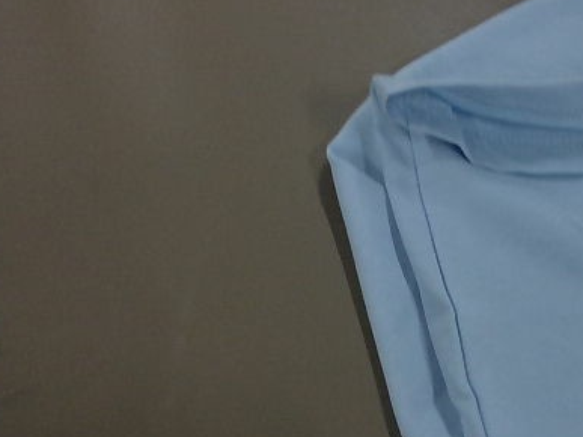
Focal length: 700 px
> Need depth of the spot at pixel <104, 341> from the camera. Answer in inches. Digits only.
10.3
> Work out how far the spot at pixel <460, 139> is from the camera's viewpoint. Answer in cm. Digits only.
29.1
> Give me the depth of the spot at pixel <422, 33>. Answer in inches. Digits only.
12.5
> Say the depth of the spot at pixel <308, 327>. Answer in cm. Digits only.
26.0
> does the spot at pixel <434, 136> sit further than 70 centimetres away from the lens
no
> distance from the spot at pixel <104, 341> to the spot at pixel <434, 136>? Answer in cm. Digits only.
15.3
